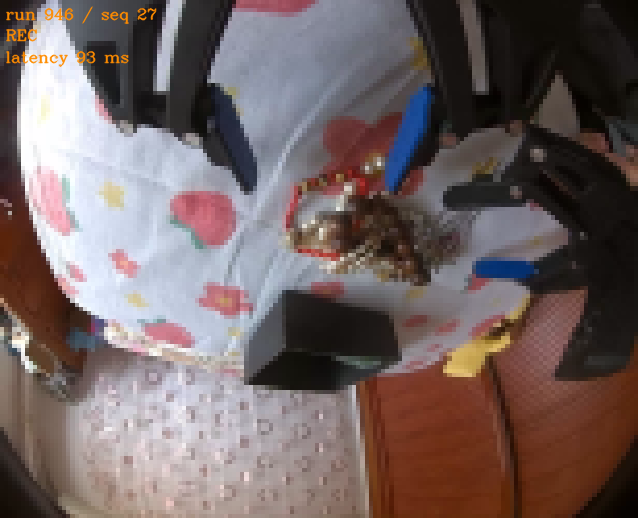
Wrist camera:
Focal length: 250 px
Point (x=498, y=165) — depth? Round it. 0.14 meters
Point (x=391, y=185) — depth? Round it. 0.11 meters
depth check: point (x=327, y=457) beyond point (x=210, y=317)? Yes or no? Yes
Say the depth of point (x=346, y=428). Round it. 1.81 meters
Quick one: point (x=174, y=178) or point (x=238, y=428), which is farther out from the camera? Point (x=238, y=428)
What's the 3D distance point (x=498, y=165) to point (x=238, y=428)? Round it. 2.12 meters
